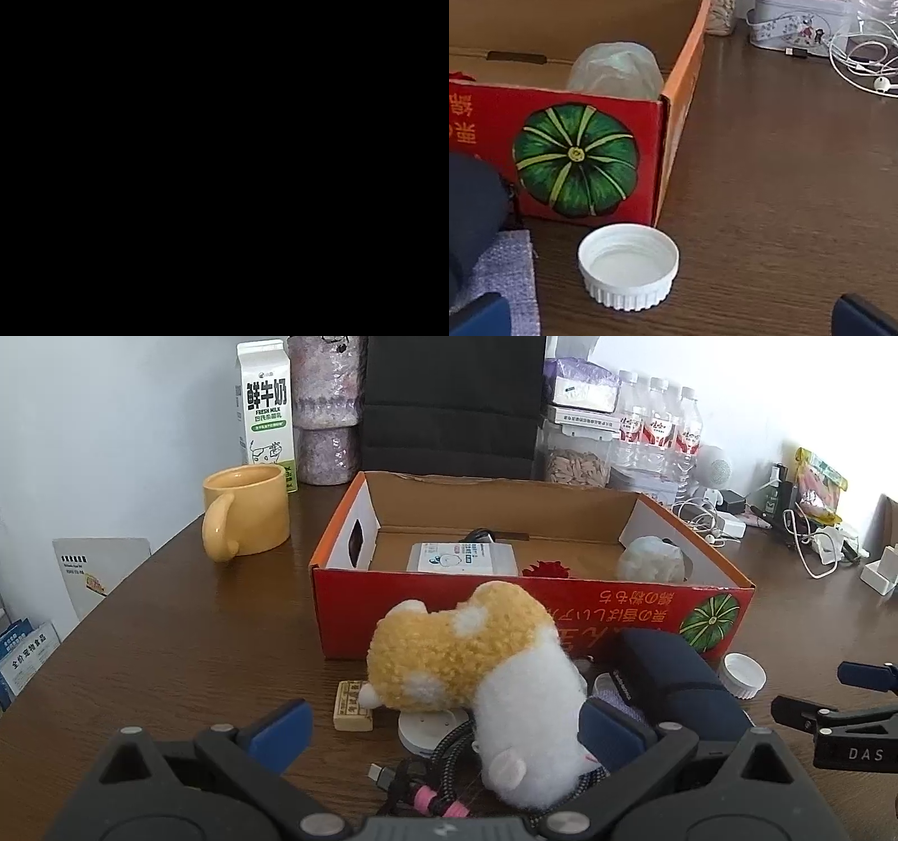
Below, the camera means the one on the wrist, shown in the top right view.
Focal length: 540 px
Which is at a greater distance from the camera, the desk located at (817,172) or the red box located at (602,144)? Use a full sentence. Out of the desk located at (817,172) and the red box located at (602,144), the one further from the camera is the desk.
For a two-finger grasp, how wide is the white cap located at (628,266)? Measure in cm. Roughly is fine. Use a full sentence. From the image, the width of the white cap located at (628,266) is estimated at 4 centimeters.
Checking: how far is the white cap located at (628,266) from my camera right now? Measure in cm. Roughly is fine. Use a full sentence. The camera sees the white cap located at (628,266) at a depth of 22 centimeters.
